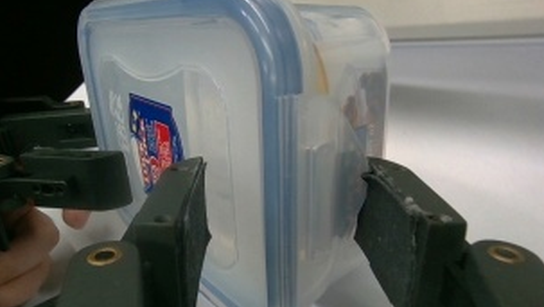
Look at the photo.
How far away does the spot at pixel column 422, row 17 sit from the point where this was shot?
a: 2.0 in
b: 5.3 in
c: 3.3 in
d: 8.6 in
d
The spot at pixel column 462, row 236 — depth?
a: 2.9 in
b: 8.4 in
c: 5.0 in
a
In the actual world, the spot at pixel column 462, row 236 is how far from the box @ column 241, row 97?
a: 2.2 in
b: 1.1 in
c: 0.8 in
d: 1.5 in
a
